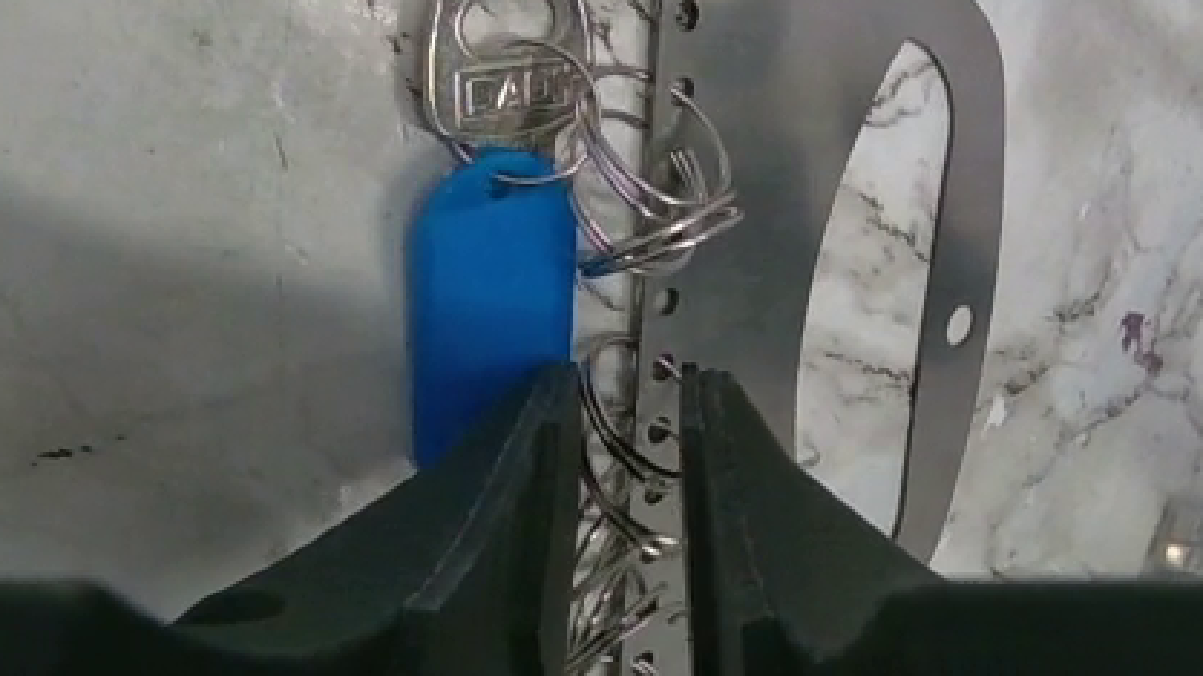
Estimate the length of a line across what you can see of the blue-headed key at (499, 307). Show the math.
Physical size ≈ 2.1 cm
Endpoints: (407, 307), (571, 307)
Apparent size = 571 − 407 = 164 px
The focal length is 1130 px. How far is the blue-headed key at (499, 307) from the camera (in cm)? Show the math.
Distance from the camera = focal length × physical size / apparent size = 1130 × 2.1 / 164 = 14.5 cm
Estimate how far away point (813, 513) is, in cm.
9.4
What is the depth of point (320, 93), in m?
0.128
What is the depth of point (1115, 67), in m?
0.220
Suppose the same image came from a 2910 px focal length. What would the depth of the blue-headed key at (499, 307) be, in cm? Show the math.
Distance from the camera = focal length × physical size / apparent size = 2910 × 2.1 / 164 = 37.3 cm
